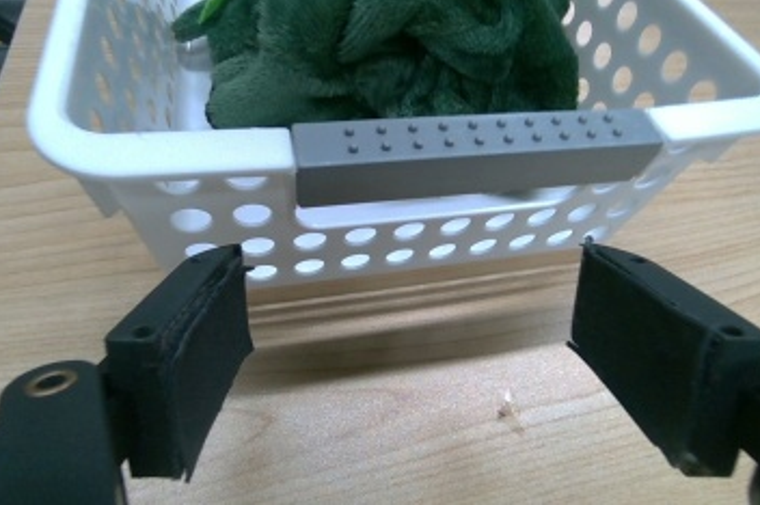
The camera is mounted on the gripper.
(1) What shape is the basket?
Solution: The basket is rectangular with rounded corners.
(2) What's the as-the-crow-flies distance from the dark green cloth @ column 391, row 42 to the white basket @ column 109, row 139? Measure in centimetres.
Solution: 10.3cm
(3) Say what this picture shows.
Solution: The picture shows a gripper's two black fingers open in front of a white basket that holds a dark green fuzzy cloth.
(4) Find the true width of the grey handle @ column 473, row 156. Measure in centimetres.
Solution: 1.6cm
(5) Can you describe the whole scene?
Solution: A white plastic basket with a grey handle sits on a light wood-grain surface, holding a bunched-up, fuzzy dark green cloth. Two black gripper fingers reach in from the left and right in front of the basket.
